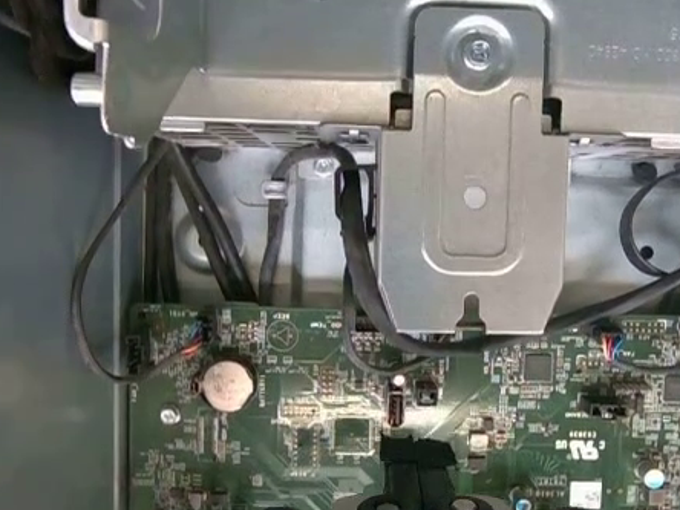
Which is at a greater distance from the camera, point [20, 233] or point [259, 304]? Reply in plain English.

Of point [20, 233] and point [259, 304], the more distant from the viewpoint is point [259, 304].

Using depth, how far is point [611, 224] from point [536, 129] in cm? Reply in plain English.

Straight-line distance, point [611, 224] to point [536, 129]: 11.7 centimetres.

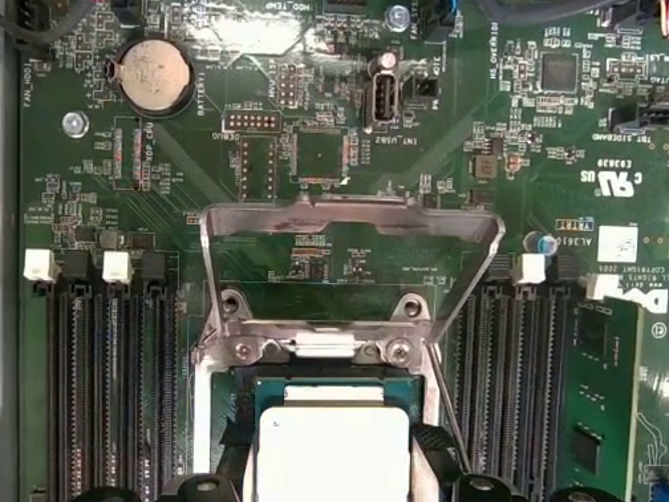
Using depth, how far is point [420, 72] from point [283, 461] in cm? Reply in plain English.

Straight-line distance, point [420, 72] to point [283, 461]: 12.2 centimetres.

